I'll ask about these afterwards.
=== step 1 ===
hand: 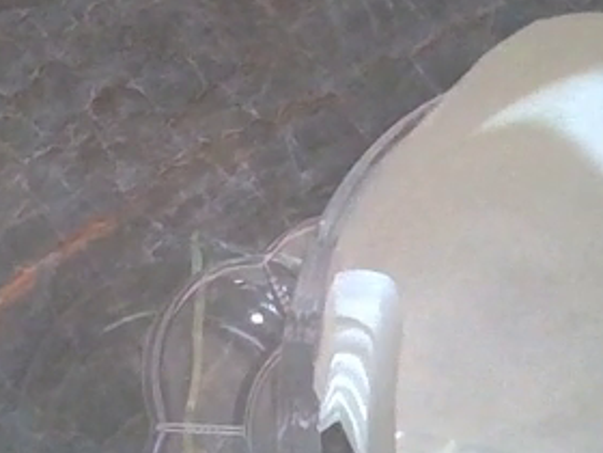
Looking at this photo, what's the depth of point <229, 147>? 12.7 in.
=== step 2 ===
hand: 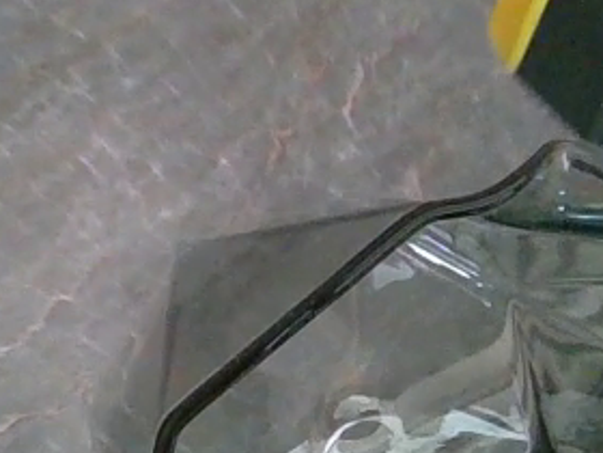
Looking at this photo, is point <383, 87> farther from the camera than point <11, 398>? Yes.
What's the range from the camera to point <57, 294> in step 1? 10.9 in.
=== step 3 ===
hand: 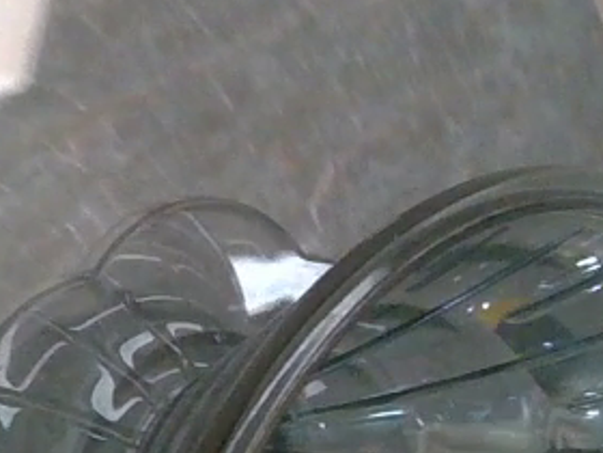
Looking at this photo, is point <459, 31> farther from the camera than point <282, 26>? Yes.
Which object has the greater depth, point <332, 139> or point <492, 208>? Point <332, 139>.
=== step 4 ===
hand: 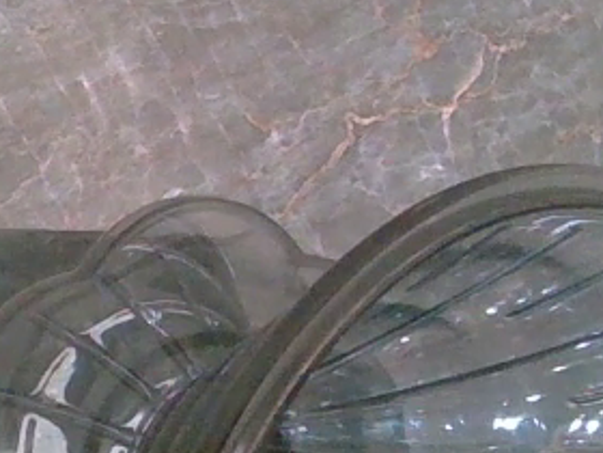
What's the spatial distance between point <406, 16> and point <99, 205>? 5.7 in.
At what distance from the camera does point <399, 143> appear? 12.8 in.
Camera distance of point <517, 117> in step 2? 20.7 in.
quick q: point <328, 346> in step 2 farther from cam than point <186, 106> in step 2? No.
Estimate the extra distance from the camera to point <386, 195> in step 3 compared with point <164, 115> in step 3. 3.2 in.
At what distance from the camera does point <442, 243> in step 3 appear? 3.5 in.
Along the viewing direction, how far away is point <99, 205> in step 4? 9.8 in.
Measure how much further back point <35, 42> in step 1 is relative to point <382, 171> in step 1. 6.8 in.
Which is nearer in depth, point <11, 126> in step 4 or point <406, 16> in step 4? Point <11, 126> in step 4.
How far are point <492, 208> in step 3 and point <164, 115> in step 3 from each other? 14.8 in.
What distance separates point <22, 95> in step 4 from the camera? 9.2 in.
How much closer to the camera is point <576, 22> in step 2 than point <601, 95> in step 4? 4.9 in.
